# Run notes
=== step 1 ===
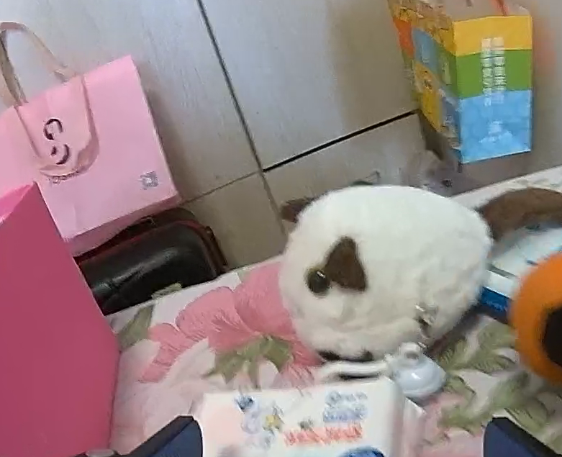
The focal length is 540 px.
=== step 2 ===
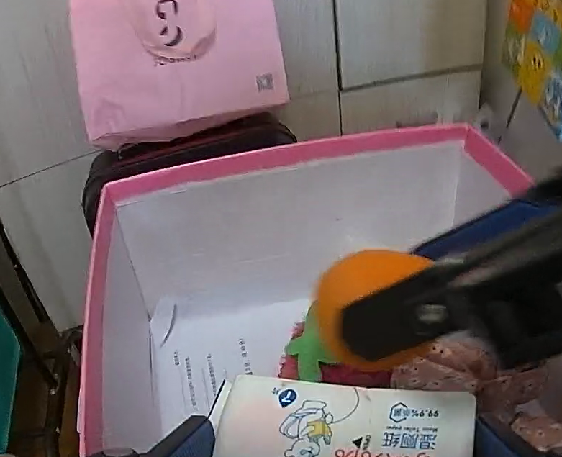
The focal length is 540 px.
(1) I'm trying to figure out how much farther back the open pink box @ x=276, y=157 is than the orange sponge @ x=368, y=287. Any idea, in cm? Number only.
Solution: 12.3
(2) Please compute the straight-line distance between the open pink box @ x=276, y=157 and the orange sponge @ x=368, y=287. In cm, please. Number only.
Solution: 13.7
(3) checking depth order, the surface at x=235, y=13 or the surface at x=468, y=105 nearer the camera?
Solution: surface at x=235, y=13
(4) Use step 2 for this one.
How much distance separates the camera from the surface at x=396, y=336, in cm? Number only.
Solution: 13.9
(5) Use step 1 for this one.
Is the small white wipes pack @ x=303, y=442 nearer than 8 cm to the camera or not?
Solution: No.
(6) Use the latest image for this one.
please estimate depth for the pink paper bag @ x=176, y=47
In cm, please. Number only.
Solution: 77.3
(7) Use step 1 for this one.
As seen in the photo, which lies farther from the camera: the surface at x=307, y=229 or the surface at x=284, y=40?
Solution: surface at x=284, y=40
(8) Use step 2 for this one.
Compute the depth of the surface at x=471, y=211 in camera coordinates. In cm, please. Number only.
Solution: 29.5
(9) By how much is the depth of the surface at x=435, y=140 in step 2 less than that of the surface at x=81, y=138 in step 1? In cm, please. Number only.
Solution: 52.1
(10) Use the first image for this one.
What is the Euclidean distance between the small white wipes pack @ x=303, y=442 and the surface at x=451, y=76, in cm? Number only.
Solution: 56.8
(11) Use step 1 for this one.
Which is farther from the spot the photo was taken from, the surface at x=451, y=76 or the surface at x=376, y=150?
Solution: surface at x=376, y=150
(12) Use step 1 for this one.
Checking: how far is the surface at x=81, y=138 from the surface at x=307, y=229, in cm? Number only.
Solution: 70.2
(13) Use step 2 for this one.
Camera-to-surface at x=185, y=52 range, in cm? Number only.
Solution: 77.7
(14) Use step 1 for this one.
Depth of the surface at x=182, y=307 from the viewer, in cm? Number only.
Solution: 31.9
